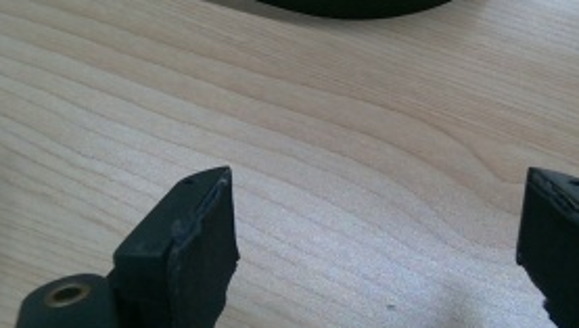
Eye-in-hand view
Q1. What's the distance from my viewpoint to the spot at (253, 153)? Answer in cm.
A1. 16.3

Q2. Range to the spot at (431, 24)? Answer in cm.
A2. 18.2

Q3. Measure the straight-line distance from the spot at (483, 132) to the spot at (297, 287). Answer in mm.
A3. 84

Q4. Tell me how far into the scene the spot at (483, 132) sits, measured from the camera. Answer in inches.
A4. 6.1

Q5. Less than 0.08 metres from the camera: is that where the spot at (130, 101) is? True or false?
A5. False

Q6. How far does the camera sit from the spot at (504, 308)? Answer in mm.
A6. 127

